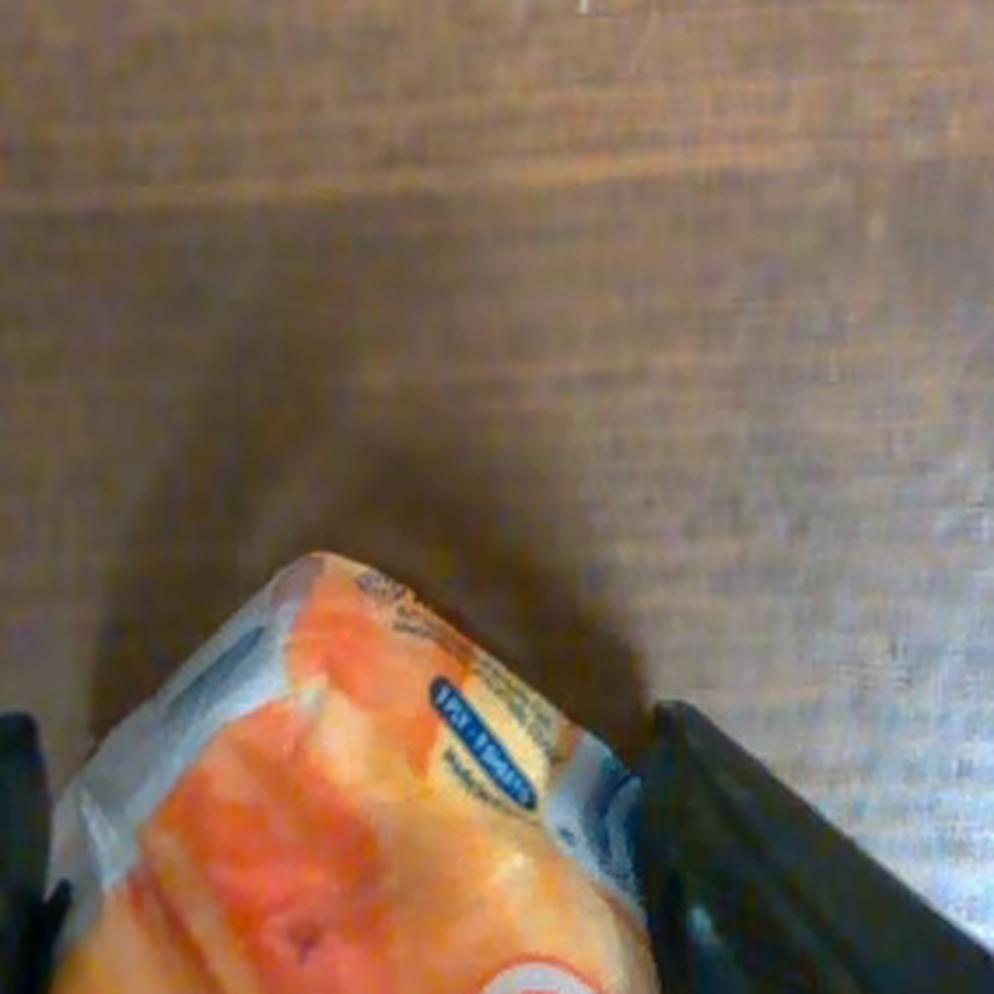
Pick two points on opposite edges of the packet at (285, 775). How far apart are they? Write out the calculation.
Real span ~ 4.2 cm
Endpoints: (78, 775), (631, 775)
Span in pixels = 631 - 78 = 553 px
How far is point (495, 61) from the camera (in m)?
0.10
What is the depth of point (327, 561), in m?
0.10
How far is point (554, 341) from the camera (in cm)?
9.8
